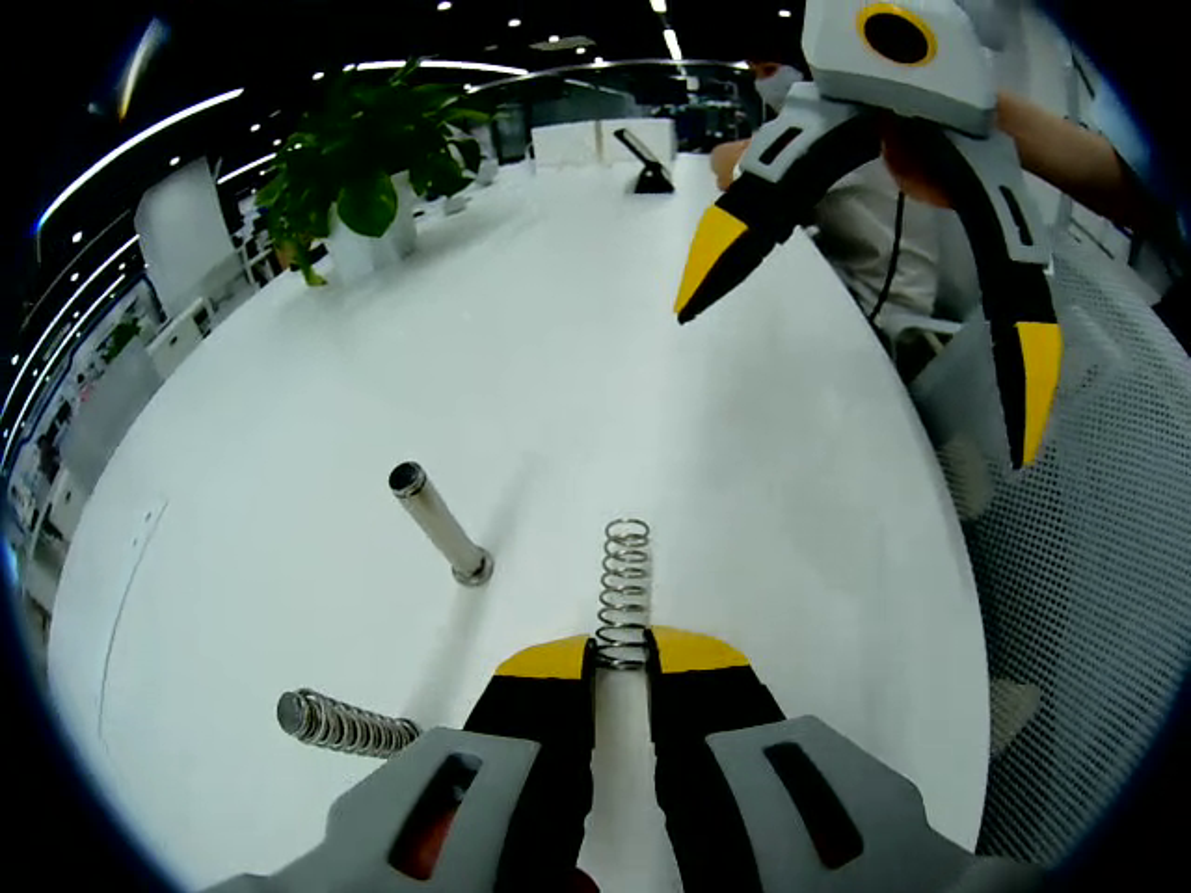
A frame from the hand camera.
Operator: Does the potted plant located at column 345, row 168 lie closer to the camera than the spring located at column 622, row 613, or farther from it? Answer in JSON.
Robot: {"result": "farther"}
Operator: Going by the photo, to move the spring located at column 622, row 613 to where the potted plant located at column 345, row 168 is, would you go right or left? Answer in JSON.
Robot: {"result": "left"}
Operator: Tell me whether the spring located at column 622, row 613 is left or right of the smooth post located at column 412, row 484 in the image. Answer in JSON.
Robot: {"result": "right"}
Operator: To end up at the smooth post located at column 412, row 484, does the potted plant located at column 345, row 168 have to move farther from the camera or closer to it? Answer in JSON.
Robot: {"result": "closer"}
